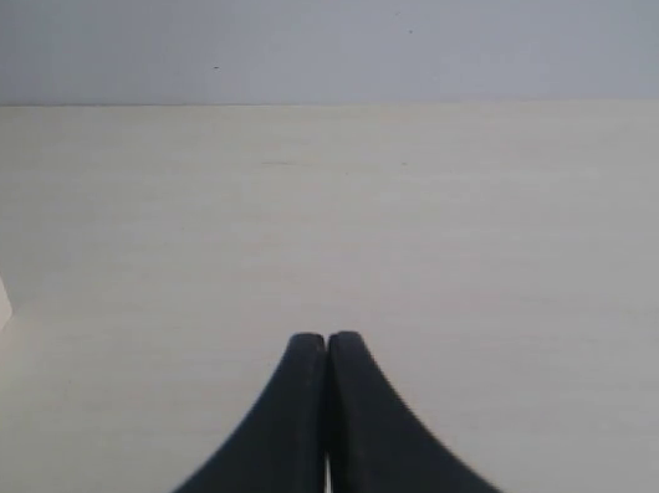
**Question:** How far back from the lens is the spot at pixel (323, 267)?
**Answer:** approximately 43.9 cm

**Question:** Please tell me the depth of the spot at pixel (295, 357) as seen from the camera.
**Answer:** approximately 10.5 cm

**Question:** Which of the two, the spot at pixel (165, 301) or the spot at pixel (157, 25), is further from the camera?
**Answer:** the spot at pixel (157, 25)

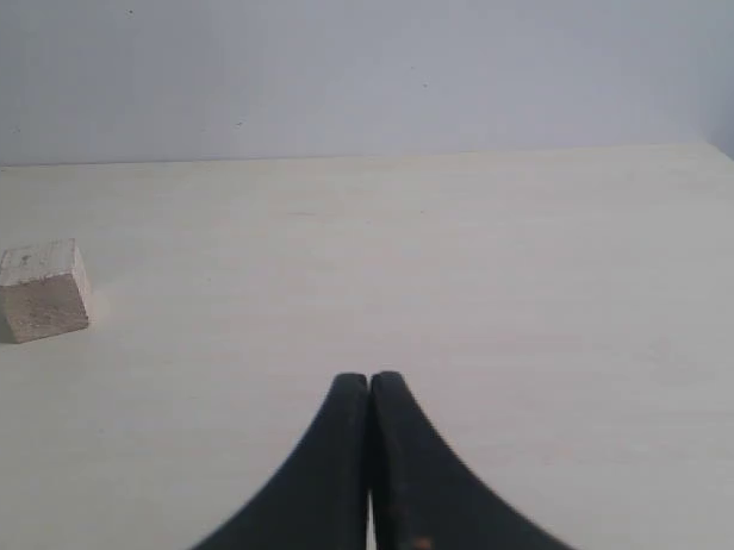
**Question:** How far back from the lens is the tan cube @ (44, 289)?
**Answer:** approximately 41.1 cm

**Question:** Please tell me the depth of the spot at pixel (198, 375) as seen from the camera.
**Answer:** approximately 39.7 cm

**Question:** Which of the two, the spot at pixel (203, 37) or the spot at pixel (640, 299), is further from the camera?
**Answer:** the spot at pixel (203, 37)

